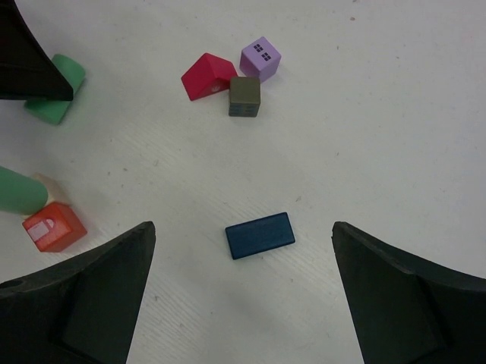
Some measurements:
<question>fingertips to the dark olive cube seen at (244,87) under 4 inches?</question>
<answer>Nope</answer>
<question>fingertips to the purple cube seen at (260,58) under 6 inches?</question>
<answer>Nope</answer>
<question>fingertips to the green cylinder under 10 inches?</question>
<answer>Yep</answer>
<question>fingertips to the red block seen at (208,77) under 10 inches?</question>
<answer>Yep</answer>
